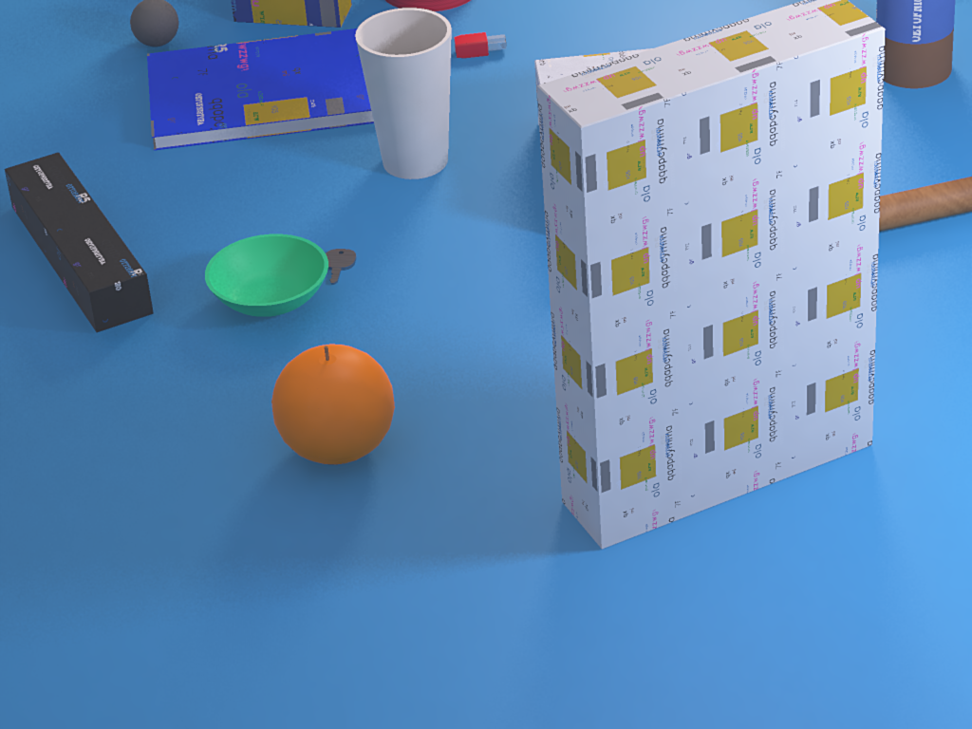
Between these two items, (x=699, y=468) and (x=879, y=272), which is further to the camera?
(x=879, y=272)

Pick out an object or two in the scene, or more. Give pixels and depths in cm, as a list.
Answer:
- box [79,242]: 193.3 cm
- ball [154,22]: 219.3 cm

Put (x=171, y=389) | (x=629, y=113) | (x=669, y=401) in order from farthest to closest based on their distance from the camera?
1. (x=171, y=389)
2. (x=669, y=401)
3. (x=629, y=113)

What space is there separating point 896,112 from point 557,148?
0.601 m

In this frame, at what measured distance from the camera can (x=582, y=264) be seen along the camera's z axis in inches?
61.51

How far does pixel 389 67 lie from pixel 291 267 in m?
0.165

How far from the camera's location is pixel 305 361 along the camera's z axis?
1.744 m

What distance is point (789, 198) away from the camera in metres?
1.600

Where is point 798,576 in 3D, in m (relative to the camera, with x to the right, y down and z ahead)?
(0.192, 0.131, 1.656)

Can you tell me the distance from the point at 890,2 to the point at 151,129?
579 mm

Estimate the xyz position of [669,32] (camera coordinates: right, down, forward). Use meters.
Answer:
(0.149, -0.269, 2.186)

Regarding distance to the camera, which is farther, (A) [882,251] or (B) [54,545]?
(A) [882,251]

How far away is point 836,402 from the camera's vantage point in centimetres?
171.4

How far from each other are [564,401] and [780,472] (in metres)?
0.161

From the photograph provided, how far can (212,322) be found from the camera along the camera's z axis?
1.907 m

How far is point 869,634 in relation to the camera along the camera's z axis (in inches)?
63.44

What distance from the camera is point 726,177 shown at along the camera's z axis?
61.74 inches

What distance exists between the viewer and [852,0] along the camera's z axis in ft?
7.247
